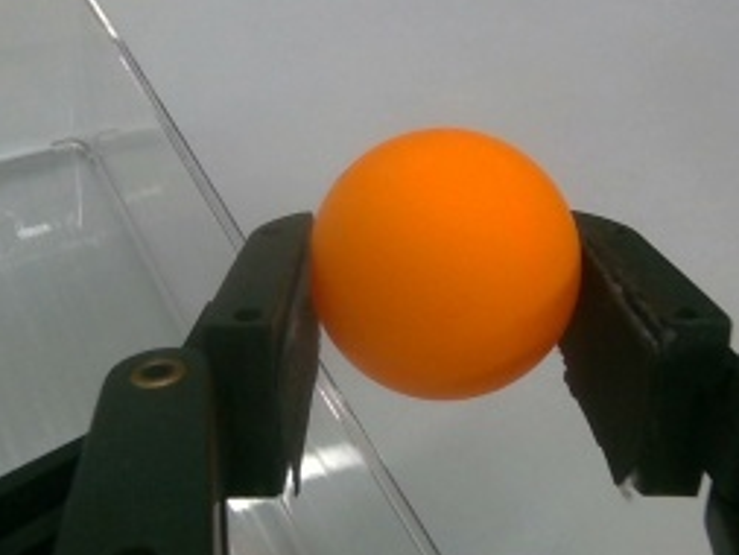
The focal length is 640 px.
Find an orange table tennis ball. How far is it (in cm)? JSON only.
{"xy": [448, 261], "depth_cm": 7.1}
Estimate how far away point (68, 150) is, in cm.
25.3
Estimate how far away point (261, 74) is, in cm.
31.0
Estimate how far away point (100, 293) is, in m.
0.222
